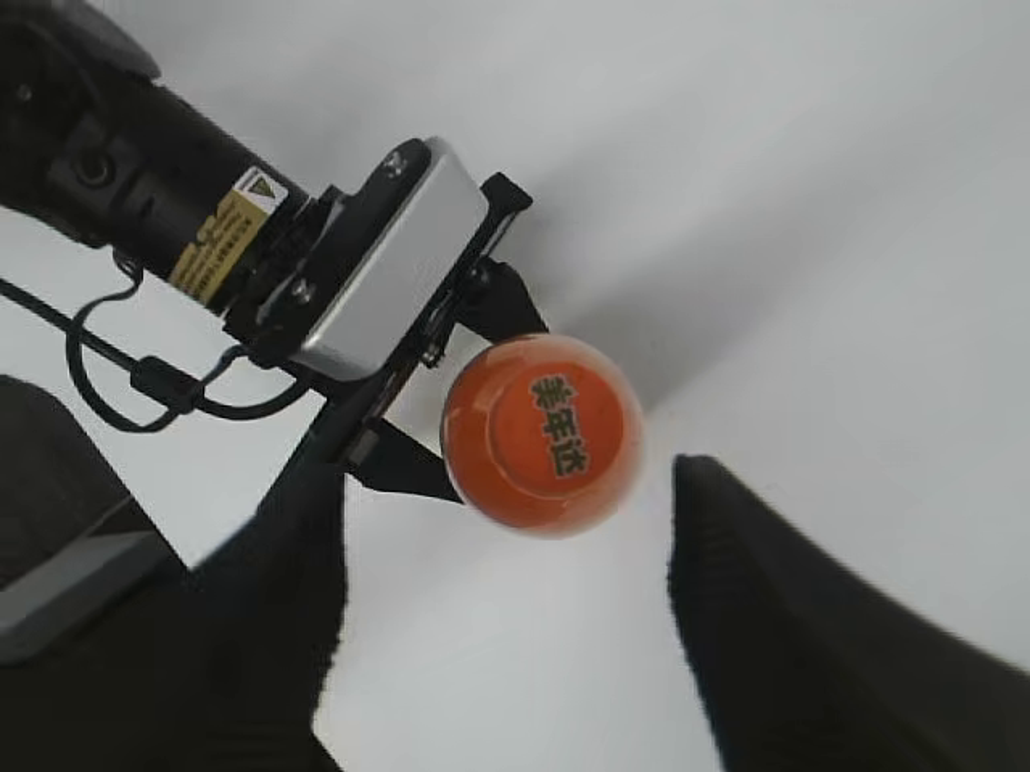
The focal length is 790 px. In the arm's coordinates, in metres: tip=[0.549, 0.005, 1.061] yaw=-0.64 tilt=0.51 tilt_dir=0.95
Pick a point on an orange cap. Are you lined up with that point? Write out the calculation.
Orange cap: pixel (541, 417)
Where the gripper would land: (509, 491)
Gap right in the image ≈ 0.007 m
Gap up in the image ≈ 0.017 m
Image right, in the arm's axes = (cos(yaw), sin(yaw)) = (cos(-0.64), sin(-0.64)) = (0.802, -0.597)
Image up, in the arm's axes = (-sin(yaw), cos(yaw)) = (0.597, 0.802)
Move = gap right * image right + gap up * image up = 0.007 * (0.802, -0.597) + 0.017 * (0.597, 0.802) = (0.016, 0.009) m
Goal = tip + move = (0.549, 0.005) + (0.016, 0.009) = (0.565, 0.014) m
Length of the move = sqrt(0.016^2 + 0.009^2) = 0.018 m
Lined up (within 0.02 m)? 0.018 < 0.02, so yes
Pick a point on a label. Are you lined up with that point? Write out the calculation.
Label: pixel (205, 264)
Where the gripper would land: (509, 491)
Gap right in the image ≈ -0.101 m
Gap up in the image ≈ 0.069 m
Image right, in the arm's axes = (cos(yaw), sin(yaw)) = (cos(-0.64), sin(-0.64)) = (0.802, -0.597)
Image up, in the arm's axes = (-sin(yaw), cos(yaw)) = (0.597, 0.802)
Move = gap right * image right + gap up * image up = -0.101 * (0.802, -0.597) + 0.069 * (0.597, 0.802) = (-0.040, 0.116) m
Goal = tip + move = (0.549, 0.005) + (-0.040, 0.116) = (0.509, 0.121) m
Length of the move = sqrt((-0.040)^2 + 0.116^2) = 0.123 m
Lined up (within 0.02 m)? 0.123 >= 0.02, so no
